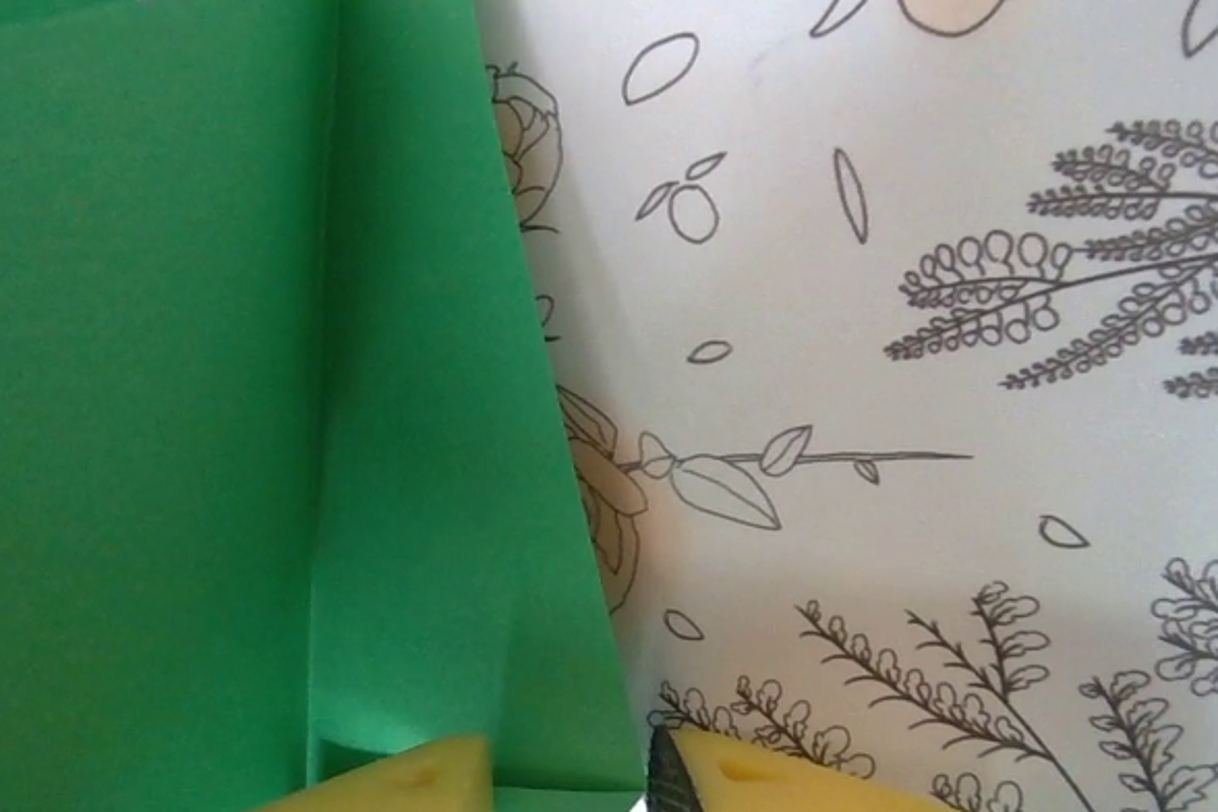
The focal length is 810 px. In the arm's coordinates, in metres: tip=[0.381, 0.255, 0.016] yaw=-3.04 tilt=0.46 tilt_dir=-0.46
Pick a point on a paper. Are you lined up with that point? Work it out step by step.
Paper: at (819, 181)
Spot straight below the gripper: (579, 767)
Gap right in the picture ≈ 0.024 m
Gap up in the picture ≈ 0.063 m
Picture right, in the arm's axes = (cos(yaw), sin(yaw)) = (cos(-3.04), sin(-3.04)) = (-0.995, -0.101)
Picture up, in the arm's axes = (-sin(yaw), cos(yaw)) = (0.101, -0.995)
Move = gap right × picture right + gap up × picture up = 0.024 × (-0.995, -0.101) + 0.063 × (0.101, -0.995) = (-0.018, -0.065) m
Target = tip + move = (0.381, 0.255) + (-0.018, -0.065) = (0.363, 0.190) m
Length of the move = √((-0.018)² + (-0.065)²) = 0.067 m
Lined up (within 0.02 m)? 0.067 ≥ 0.02, so no
